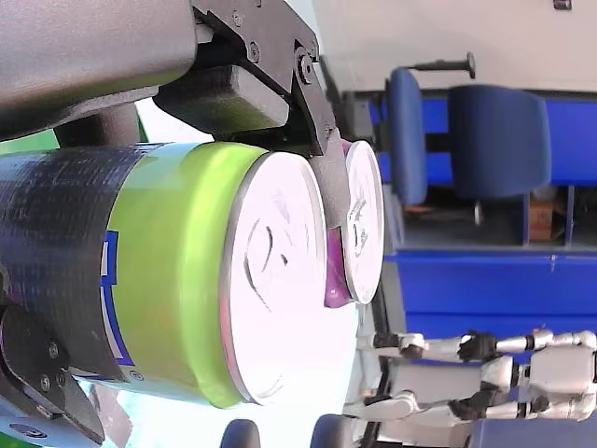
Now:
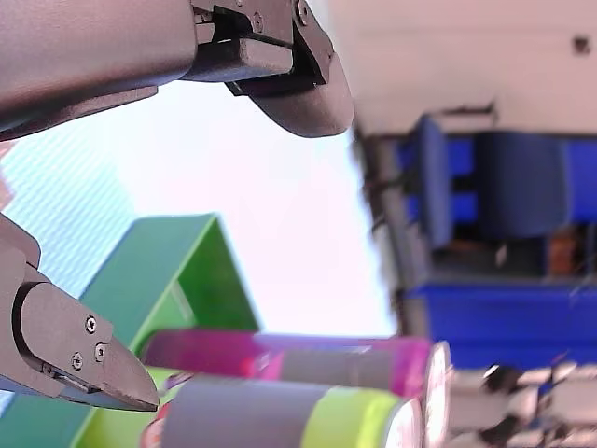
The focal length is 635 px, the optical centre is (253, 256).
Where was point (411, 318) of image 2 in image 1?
[383, 287]
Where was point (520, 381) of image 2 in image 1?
[495, 349]
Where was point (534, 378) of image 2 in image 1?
[510, 347]
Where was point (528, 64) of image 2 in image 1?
[506, 23]
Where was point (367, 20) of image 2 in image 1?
out of view
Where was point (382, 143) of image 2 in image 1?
[355, 100]
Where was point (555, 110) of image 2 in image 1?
[534, 70]
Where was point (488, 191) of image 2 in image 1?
[463, 149]
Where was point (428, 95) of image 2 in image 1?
[402, 52]
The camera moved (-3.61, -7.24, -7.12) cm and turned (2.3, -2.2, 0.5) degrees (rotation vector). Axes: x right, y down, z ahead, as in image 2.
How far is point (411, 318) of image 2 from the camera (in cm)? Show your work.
In image 1: (383, 287)
Lens distortion: too large to triangulate
Depth by eye ≈ 335.5 cm
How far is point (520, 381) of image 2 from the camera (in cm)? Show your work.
In image 1: (495, 349)
Lens distortion: too large to triangulate
Depth by eye ≈ 214.0 cm
